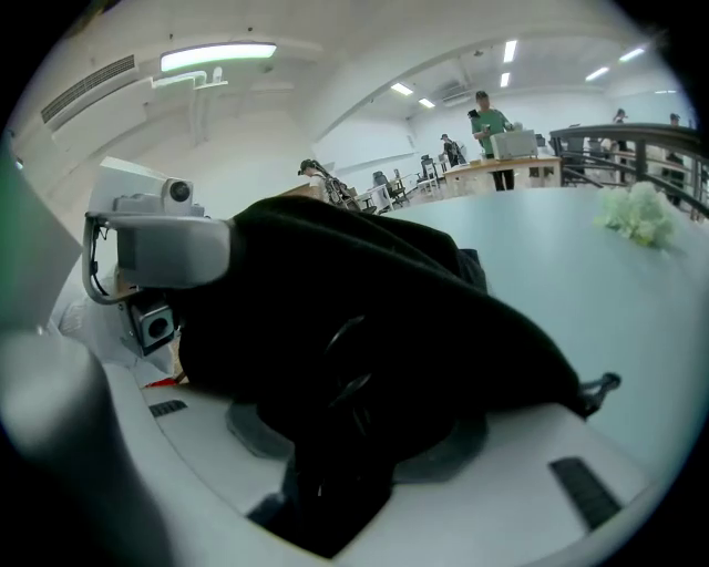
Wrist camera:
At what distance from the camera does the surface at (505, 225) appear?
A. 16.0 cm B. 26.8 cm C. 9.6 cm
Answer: B.
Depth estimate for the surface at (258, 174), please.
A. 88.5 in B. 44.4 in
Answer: A.
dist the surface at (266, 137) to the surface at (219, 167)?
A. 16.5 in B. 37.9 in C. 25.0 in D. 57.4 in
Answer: B.
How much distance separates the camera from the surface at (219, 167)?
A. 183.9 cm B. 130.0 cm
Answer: A.
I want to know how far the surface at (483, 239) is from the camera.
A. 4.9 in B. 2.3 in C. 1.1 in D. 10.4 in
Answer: D.
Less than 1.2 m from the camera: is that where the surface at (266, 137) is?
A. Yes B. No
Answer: B.
